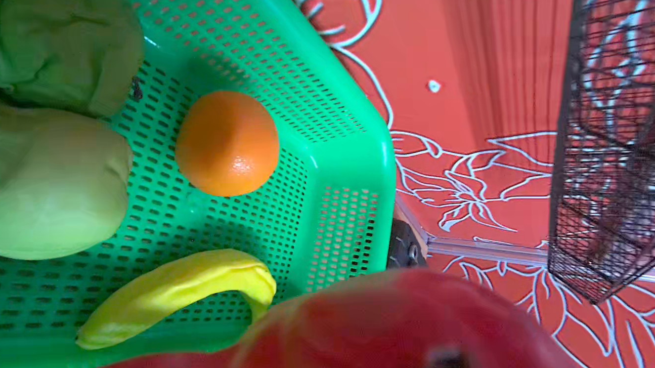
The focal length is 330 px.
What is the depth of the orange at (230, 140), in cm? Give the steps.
Physical size ~ 7.2 cm
Opposite edges: (205, 192), (252, 98)
Size in pixels = sqrt((252 - 205)**2 + (192 - 98)**2) = 105 px
Depth = focal length * physical size / size in pixels = 330 * 7.2 / 105 = 22.6 cm
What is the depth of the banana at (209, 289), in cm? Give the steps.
Physical size ~ 13.1 cm
Opposite edges: (95, 309), (274, 279)
Size in pixels = sqrt((274 - 95)**2 + (309 - 279)**2) = 181 px
Depth = focal length * physical size / size in pixels = 330 * 13.1 / 181 = 23.9 cm
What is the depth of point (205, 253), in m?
0.259
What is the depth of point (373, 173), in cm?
39.3
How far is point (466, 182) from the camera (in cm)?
60.9
